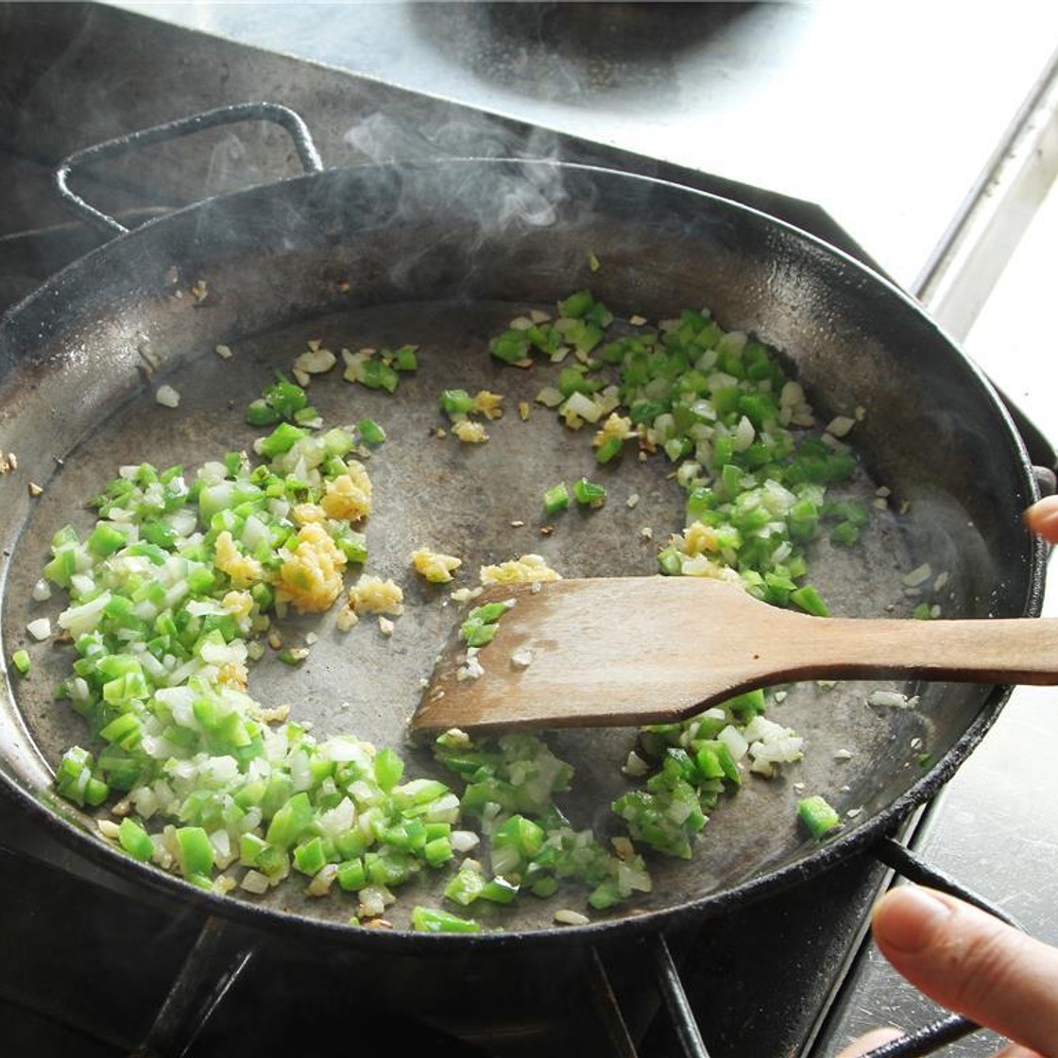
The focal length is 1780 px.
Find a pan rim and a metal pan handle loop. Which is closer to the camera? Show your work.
Pan rim: at (356, 931), depth ~ 45.2 cm
Metal pan handle loop: at (178, 132), depth ~ 64.0 cm
Comparison: 45.2 < 64.0
Answer: pan rim
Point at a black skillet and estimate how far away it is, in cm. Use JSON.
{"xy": [455, 491], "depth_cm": 61.1}
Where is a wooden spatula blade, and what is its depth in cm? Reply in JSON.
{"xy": [604, 655], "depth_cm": 52.7}
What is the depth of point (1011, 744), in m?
0.566
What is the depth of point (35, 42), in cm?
72.5
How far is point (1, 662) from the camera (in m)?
0.563
